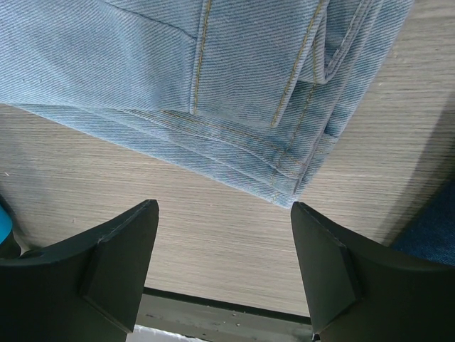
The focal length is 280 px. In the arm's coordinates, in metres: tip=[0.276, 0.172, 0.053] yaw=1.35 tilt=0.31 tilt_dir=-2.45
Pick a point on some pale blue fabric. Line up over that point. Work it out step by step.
Pale blue fabric: pixel (240, 92)
Where the gripper would land: (234, 173)
Error right in the picture ≈ 0.005 m
Error up in the picture ≈ 0.060 m
Picture right, in the arm's axes = (cos(yaw), sin(yaw)) = (cos(1.35), sin(1.35)) = (0.219, 0.976)
Picture up, in the arm's axes = (-sin(yaw), cos(yaw)) = (-0.976, 0.219)
Move = error right * picture right + error up * picture up = 0.005 * (0.219, 0.976) + 0.060 * (-0.976, 0.219) = (-0.057, 0.018) m
New position = tip + move = (0.276, 0.172) + (-0.057, 0.018) = (0.219, 0.190) m
Distance to move = sqrt((-0.057)^2 + 0.018^2) = 0.060 m
Lined up to begin with (within 0.02 m)? 0.060 >= 0.02, so no
